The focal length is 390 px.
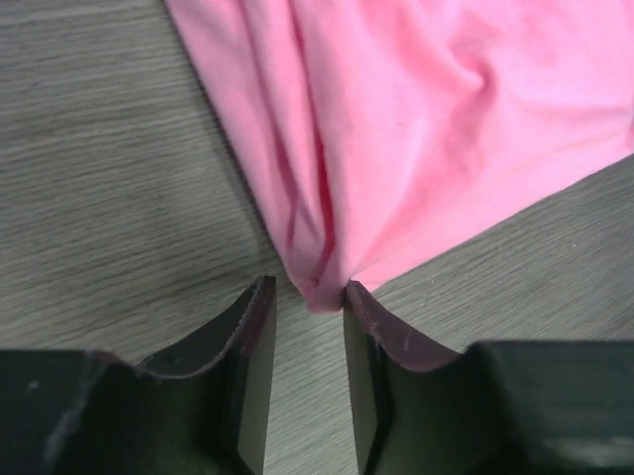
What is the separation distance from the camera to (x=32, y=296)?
0.409 ft

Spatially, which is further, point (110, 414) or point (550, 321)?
point (550, 321)

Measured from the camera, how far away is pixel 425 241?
16.0cm

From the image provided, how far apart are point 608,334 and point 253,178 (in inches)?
11.09

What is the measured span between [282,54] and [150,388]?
0.375ft

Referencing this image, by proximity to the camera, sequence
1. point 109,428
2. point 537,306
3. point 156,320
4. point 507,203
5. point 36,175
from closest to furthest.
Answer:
point 109,428 < point 36,175 < point 156,320 < point 507,203 < point 537,306

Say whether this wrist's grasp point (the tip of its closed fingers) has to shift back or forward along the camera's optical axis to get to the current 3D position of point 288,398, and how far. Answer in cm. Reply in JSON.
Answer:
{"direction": "forward", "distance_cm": 2.0}

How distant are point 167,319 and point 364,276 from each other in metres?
0.077

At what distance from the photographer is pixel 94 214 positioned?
130mm

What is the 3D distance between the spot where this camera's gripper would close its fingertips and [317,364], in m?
0.045

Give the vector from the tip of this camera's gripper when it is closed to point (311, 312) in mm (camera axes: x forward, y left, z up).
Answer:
(10, -1, -12)

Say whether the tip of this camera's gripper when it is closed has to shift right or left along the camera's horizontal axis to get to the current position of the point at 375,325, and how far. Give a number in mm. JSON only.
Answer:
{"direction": "right", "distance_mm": 17}

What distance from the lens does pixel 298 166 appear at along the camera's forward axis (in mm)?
135

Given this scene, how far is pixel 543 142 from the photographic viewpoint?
162mm

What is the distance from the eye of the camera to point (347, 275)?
145 millimetres

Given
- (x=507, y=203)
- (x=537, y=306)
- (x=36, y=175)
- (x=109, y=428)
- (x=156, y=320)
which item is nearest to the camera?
(x=109, y=428)

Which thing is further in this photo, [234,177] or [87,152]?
[234,177]

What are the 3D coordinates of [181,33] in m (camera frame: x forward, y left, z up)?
(0.132, 0.047, 0.071)

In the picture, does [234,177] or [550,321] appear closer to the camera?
[234,177]

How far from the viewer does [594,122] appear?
0.587 ft

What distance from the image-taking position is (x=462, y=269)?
20.5 cm

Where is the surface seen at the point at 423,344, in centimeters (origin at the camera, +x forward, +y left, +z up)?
(8.2, -2.2, -2.2)

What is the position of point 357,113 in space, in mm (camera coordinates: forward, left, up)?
(130, -13, 42)

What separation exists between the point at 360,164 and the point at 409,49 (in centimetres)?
4.4

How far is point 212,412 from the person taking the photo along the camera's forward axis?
2.40 inches

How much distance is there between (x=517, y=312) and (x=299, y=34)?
0.195 m

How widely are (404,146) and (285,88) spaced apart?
0.153 ft
